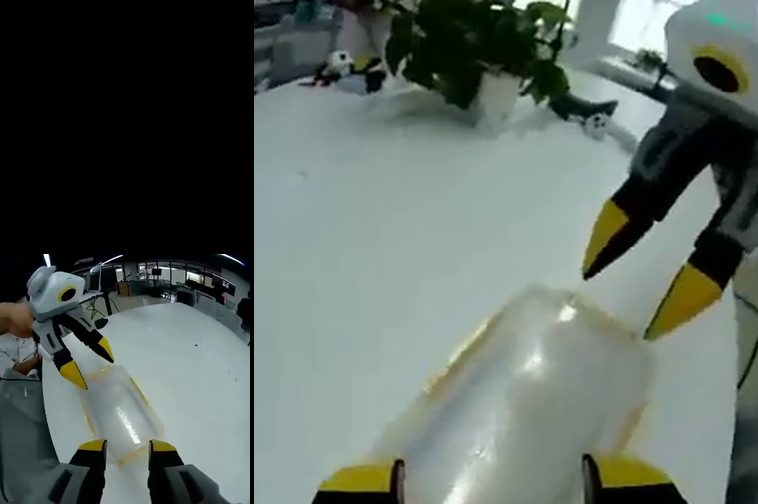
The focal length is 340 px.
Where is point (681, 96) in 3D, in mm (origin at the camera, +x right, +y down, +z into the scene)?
(105, -98, 174)

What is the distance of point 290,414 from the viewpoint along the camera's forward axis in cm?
19.1

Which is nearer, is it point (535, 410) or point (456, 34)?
point (535, 410)

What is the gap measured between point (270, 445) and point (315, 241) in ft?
0.709

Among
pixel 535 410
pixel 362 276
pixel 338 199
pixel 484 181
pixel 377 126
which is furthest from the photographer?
pixel 377 126

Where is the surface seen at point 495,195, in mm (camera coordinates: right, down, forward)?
(-14, -74, 452)

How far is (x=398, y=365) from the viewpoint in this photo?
245 mm

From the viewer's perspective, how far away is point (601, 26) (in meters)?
4.131

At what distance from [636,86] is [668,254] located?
3.267 meters

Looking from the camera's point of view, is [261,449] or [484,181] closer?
[261,449]

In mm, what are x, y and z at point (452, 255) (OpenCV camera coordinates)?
(-55, 4, 349)

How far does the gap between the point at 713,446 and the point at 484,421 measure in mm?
217

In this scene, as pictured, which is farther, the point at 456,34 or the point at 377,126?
the point at 377,126

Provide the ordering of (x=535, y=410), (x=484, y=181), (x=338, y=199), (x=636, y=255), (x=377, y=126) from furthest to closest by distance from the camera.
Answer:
(x=377, y=126), (x=484, y=181), (x=636, y=255), (x=338, y=199), (x=535, y=410)

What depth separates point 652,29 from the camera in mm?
3860

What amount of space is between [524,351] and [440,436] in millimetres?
103

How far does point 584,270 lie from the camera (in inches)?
8.28

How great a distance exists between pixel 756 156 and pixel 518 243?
27.7 centimetres

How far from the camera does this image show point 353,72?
768 millimetres

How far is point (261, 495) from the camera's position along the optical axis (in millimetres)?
140

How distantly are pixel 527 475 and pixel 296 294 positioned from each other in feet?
0.821

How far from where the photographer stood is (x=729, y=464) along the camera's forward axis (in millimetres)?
222

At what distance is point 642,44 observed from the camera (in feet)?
13.246
